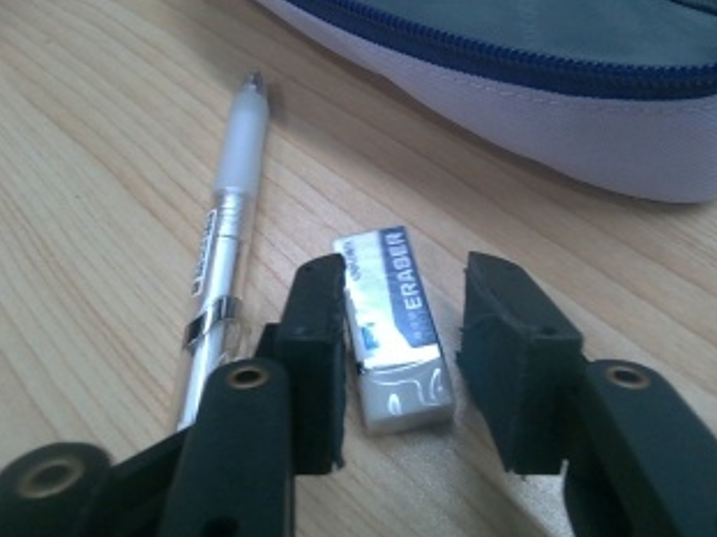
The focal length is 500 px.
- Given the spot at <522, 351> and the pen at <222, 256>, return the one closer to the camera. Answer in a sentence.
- The spot at <522, 351> and the pen at <222, 256> differ in depth, and the closer of them is the spot at <522, 351>.
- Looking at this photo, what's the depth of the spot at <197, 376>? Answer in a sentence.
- The camera is separated from the spot at <197, 376> by 10.1 cm.
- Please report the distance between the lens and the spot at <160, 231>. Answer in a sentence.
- The spot at <160, 231> is at a depth of 13.6 cm.
